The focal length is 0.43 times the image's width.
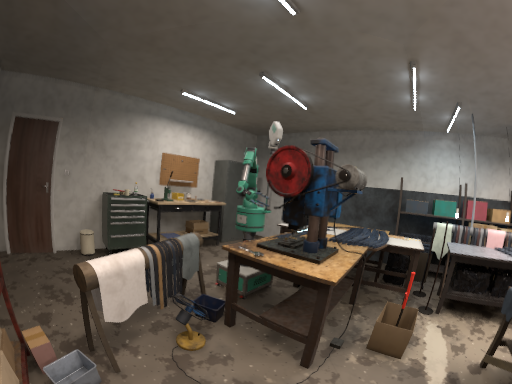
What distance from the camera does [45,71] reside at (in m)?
1.754

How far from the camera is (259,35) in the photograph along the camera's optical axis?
1682 millimetres

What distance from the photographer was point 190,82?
278.7 cm

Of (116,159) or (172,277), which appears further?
(116,159)

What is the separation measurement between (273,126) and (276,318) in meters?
1.945

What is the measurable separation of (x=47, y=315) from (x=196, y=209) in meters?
3.017

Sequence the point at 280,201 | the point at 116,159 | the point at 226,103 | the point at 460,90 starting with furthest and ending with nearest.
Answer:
the point at 280,201, the point at 226,103, the point at 116,159, the point at 460,90

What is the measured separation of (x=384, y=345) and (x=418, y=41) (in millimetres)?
2610

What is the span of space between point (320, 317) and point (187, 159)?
12.662ft

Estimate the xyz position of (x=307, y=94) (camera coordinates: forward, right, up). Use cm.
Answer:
(291.5, 75.3, 142.5)

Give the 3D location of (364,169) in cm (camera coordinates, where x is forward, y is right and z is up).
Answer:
(410.8, 223.7, 46.4)

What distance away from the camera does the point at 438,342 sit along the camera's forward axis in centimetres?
118.0

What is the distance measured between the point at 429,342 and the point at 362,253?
120.3 centimetres

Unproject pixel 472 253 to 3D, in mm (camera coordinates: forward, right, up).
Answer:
(1521, 2441, -693)

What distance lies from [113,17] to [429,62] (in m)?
3.050

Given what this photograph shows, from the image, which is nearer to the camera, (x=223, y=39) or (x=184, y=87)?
(x=223, y=39)

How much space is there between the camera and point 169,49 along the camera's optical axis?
1910 mm

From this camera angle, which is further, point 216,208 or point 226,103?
point 216,208

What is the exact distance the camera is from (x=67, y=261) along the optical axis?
2.162m

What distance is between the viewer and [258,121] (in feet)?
14.975

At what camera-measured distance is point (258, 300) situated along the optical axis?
227.4cm

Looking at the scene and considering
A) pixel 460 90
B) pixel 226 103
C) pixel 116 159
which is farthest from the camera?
pixel 226 103

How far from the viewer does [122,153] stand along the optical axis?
3.217m
